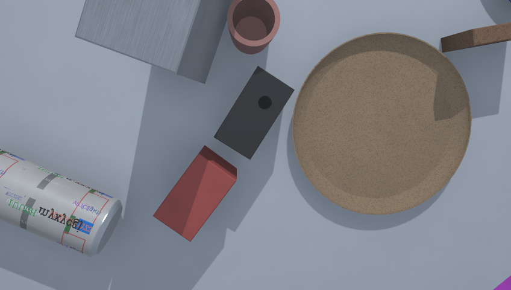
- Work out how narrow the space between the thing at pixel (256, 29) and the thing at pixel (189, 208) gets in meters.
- 0.09 metres
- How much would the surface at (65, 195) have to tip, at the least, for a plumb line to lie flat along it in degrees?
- 39 degrees
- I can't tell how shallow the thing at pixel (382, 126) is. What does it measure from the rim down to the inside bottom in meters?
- 0.01 metres
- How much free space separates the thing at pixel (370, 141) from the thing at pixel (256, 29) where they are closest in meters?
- 0.04 metres
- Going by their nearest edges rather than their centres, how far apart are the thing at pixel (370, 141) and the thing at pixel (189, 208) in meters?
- 0.06 metres
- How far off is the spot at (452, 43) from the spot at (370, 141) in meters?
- 0.11 metres
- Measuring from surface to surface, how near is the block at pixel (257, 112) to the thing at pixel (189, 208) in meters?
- 0.02 metres
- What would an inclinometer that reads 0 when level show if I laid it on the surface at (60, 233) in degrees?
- 16 degrees
